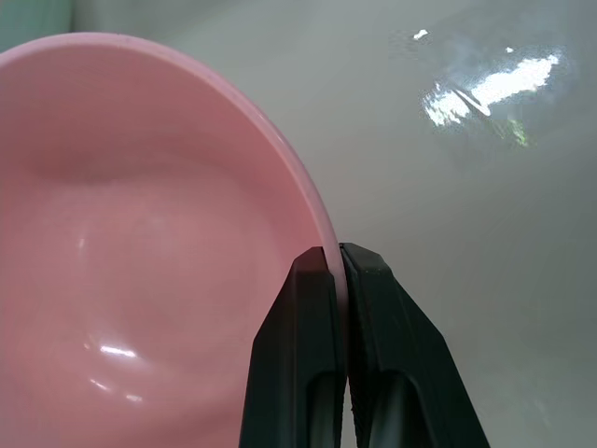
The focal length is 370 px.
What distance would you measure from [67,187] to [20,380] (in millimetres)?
76

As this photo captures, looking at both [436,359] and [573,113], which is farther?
[573,113]

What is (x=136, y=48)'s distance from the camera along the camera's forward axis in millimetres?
73

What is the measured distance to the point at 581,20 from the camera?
0.139m

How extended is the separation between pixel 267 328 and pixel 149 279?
0.262ft

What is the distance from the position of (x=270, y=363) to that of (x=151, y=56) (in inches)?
2.49

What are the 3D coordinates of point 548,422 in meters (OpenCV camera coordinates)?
(0.092, 0.073, 0.133)

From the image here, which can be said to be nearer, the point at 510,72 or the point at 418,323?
the point at 418,323

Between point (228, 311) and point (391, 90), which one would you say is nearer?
point (228, 311)

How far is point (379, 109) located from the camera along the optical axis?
0.540 ft

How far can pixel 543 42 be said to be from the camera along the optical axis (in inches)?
5.67

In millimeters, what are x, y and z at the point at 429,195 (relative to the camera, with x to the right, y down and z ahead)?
(55, -13, 155)

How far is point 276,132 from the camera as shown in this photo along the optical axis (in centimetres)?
7.2

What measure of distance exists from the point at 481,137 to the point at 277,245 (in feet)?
0.330

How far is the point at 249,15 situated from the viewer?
0.608ft

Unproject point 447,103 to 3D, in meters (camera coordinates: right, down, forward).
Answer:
(0.064, -0.053, 0.156)

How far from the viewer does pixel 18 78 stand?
90mm

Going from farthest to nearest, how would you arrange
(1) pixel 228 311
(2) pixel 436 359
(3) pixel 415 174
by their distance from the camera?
1. (3) pixel 415 174
2. (1) pixel 228 311
3. (2) pixel 436 359

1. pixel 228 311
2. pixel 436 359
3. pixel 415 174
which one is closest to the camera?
pixel 436 359

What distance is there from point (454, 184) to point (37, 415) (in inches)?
7.29

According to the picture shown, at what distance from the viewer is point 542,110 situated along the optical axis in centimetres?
14.3

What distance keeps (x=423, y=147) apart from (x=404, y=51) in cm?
4.4

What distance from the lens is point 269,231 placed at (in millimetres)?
111
